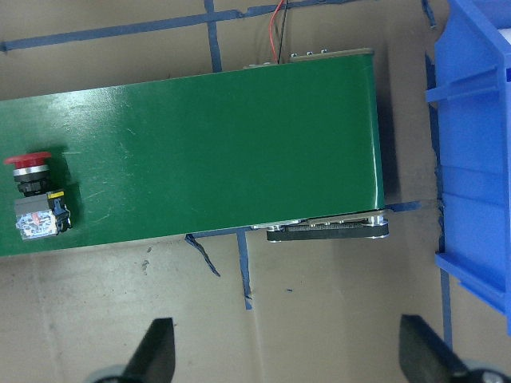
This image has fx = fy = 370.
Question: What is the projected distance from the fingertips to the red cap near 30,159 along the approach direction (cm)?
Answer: 19.5 cm.

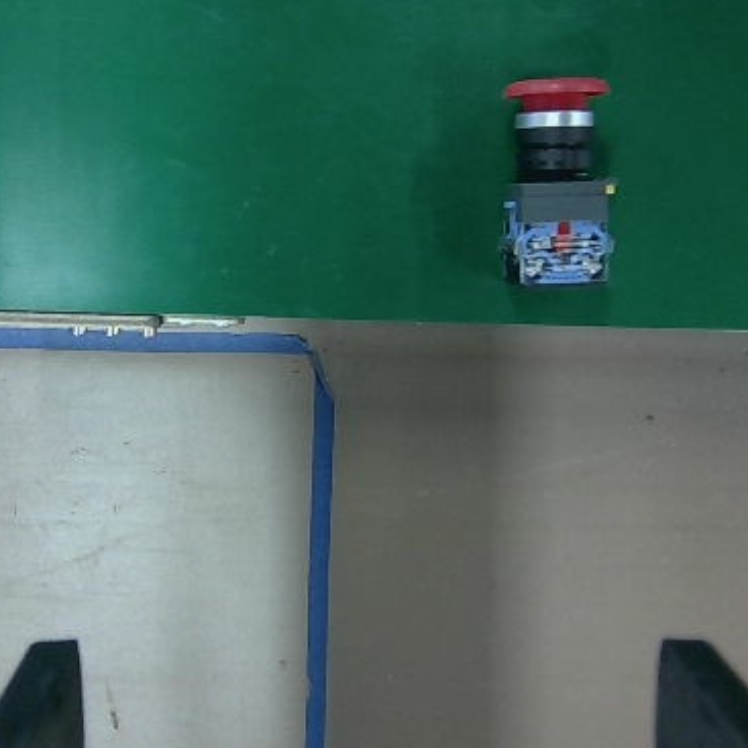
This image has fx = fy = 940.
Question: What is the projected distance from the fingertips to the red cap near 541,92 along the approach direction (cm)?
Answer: 22.8 cm.

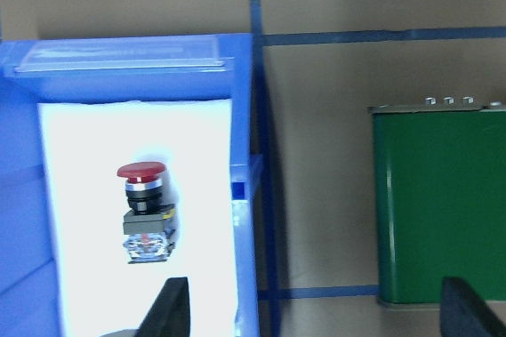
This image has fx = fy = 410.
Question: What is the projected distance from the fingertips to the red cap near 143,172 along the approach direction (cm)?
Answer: 16.2 cm.

